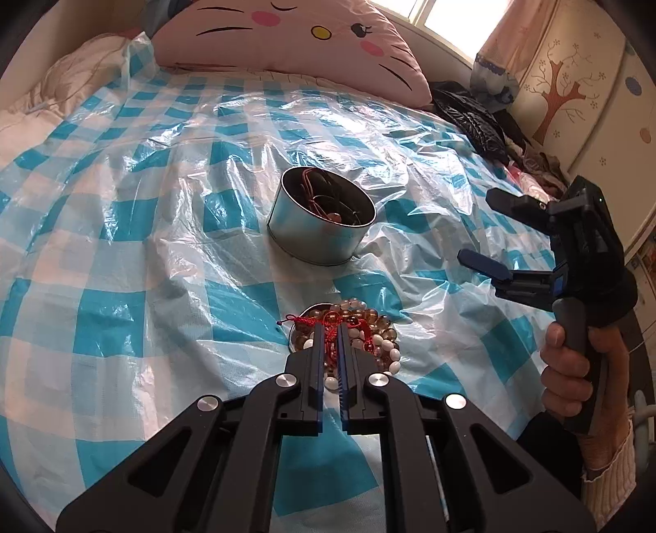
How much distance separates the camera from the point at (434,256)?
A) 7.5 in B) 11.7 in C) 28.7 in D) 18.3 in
B)
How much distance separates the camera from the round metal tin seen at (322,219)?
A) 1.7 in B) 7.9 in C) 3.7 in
B)
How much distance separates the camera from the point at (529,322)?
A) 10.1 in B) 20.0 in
A)
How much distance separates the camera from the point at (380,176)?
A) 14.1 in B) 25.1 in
A)
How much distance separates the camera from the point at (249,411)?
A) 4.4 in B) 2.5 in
B)
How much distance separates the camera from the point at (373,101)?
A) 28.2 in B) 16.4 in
A)
